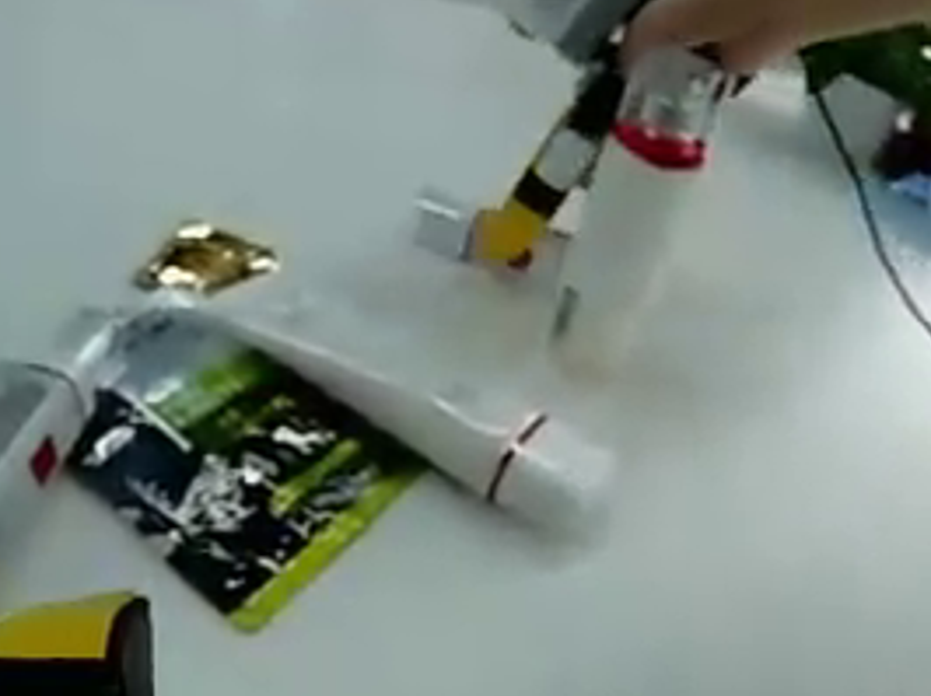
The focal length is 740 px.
<question>I'm curious how long the small bottle at [659, 141] is. No need to be exact. Spell it out.</question>
<answer>One hundred sixty-four millimetres</answer>
<question>For this photo, is the small bottle at [659, 141] or the white tube at [488, 438] closer to the camera?</question>
<answer>The white tube</answer>
<question>Would the small bottle at [659, 141] go between two walls 20 millimetres apart? Write 1 for yes and 0 for no.</question>
<answer>0</answer>
<question>Checking: how far is the white tube at [488, 438] from the gold foil packet at [201, 257]? No need to be exact. Spell it out.</question>
<answer>One hundred ninety-three millimetres</answer>
<question>Depth to the gold foil packet, please. No need to be exact. Spell it out.</question>
<answer>Three hundred sixty millimetres</answer>
